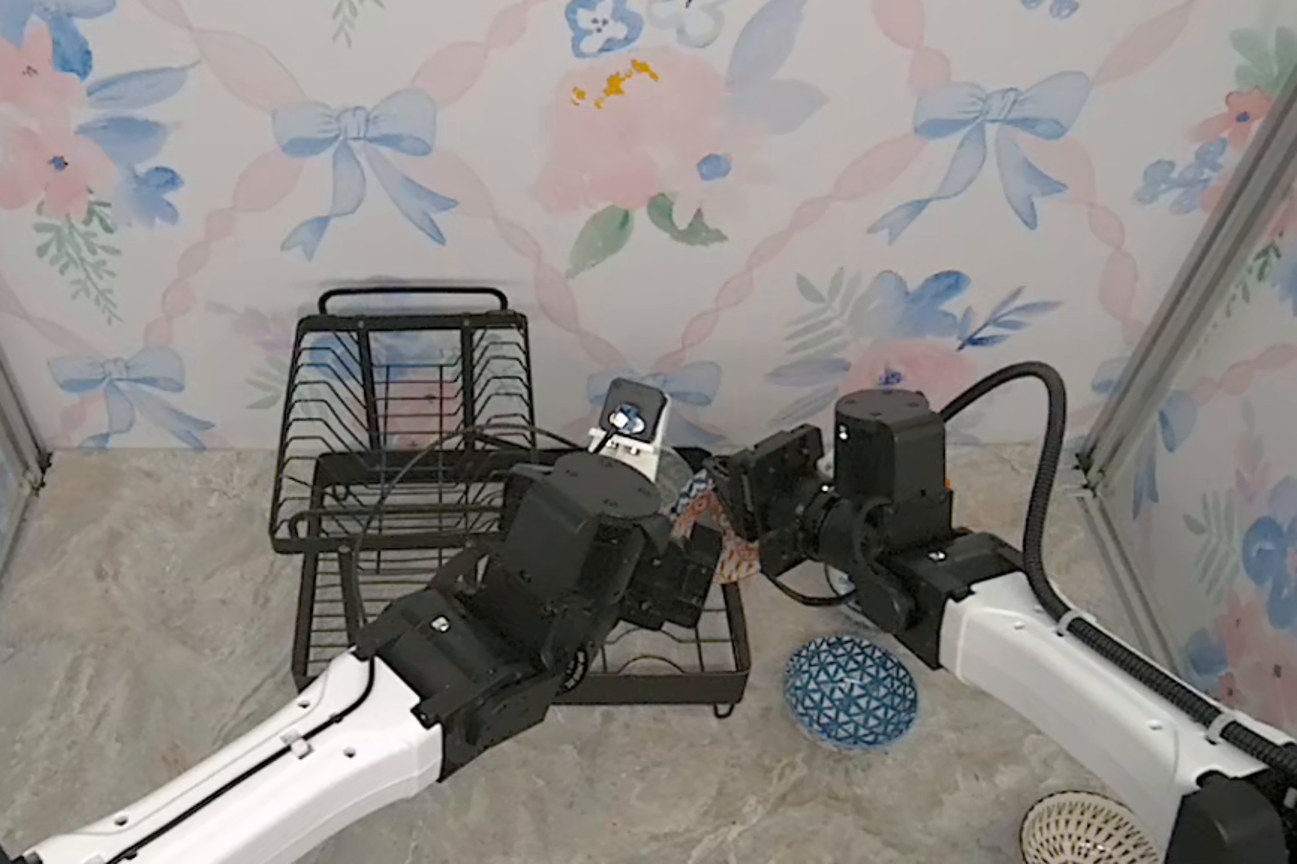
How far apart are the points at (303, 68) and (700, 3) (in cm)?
32.9
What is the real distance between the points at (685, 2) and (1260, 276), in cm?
58.4
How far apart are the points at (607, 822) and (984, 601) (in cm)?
43.0
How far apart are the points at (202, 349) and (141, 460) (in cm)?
16.1
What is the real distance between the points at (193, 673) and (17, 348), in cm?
39.3
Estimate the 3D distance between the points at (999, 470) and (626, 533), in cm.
83.2
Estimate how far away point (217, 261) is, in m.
1.076
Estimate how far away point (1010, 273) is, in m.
1.076
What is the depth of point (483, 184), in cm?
101.7
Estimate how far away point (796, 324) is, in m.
1.139
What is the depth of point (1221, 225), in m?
1.011
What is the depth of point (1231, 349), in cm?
105.1
